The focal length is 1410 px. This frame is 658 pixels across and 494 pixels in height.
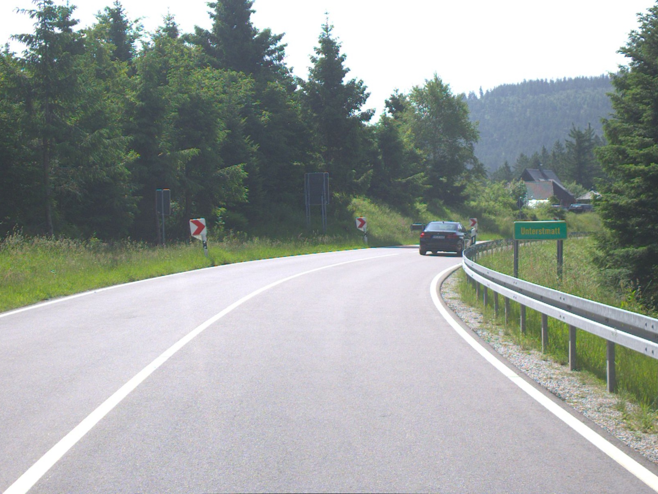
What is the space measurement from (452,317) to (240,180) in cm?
4023

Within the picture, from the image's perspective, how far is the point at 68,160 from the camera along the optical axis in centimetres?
4698

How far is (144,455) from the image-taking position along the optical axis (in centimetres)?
909

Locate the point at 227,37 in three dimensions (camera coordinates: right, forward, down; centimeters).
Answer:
(-572, 7898, -1167)

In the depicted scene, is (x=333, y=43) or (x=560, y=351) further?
(x=333, y=43)

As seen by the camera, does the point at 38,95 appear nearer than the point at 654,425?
No

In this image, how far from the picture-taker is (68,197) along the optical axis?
50051mm

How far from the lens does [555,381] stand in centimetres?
1396

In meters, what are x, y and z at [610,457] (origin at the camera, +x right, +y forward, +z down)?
(1.84, 9.22, 1.37)

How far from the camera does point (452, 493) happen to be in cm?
791

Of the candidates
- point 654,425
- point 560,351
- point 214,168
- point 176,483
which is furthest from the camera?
point 214,168

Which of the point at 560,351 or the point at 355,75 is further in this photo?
the point at 355,75

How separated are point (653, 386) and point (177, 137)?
159 ft

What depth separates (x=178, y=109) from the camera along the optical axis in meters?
58.3

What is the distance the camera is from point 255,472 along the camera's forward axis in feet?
27.7

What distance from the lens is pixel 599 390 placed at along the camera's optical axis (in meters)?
13.2

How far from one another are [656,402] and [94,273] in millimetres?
22192

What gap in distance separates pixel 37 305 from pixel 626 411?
14737 millimetres

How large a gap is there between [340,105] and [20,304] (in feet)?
177

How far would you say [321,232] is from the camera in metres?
69.6

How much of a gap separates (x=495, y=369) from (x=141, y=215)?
1622 inches

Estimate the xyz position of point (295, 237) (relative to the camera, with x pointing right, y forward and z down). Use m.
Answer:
(-1.59, 66.64, -0.46)

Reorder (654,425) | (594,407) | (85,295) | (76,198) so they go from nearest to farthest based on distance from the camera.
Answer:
(654,425) < (594,407) < (85,295) < (76,198)
